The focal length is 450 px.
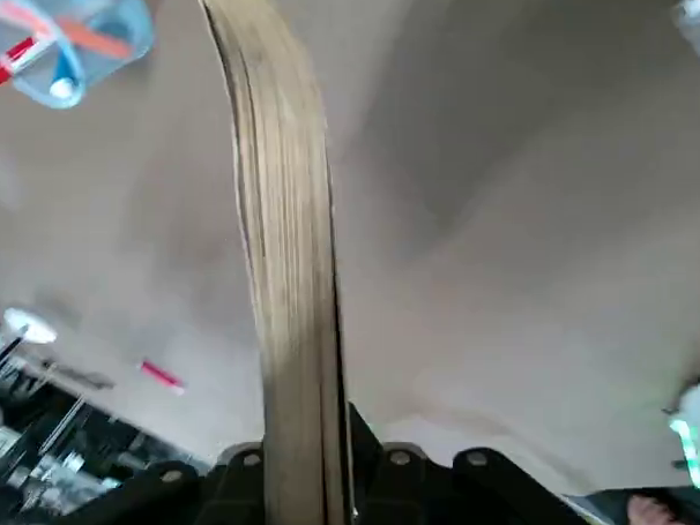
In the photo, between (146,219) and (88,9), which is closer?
(88,9)

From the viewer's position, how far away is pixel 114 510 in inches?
3.68

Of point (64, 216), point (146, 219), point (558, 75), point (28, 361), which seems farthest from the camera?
point (28, 361)

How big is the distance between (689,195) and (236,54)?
15.41 inches

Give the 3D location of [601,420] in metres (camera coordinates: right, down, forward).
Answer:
(0.354, 0.223, 0.628)

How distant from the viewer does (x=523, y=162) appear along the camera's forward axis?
38.2cm

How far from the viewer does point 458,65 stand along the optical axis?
342 millimetres

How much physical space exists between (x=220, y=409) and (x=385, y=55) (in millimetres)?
1061

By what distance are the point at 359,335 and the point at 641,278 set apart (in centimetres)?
37.4

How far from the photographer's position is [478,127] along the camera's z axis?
37.3cm

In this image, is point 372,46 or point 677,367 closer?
point 372,46

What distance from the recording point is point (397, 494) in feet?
0.308

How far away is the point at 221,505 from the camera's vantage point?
0.090 meters

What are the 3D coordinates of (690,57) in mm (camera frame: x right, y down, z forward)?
(222, -134, 290)

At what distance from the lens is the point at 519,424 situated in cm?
71.1

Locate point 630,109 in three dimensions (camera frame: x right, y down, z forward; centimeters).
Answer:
(20.4, -11.2, 32.4)

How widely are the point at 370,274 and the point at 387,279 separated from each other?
23mm

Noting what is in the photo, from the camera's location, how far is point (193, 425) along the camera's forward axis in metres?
1.404

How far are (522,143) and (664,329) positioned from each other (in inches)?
10.61

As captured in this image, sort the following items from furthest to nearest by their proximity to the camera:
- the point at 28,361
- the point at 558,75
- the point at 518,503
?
1. the point at 28,361
2. the point at 558,75
3. the point at 518,503

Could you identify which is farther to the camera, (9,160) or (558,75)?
(9,160)

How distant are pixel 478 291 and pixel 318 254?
0.441 metres

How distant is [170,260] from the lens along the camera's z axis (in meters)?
0.702
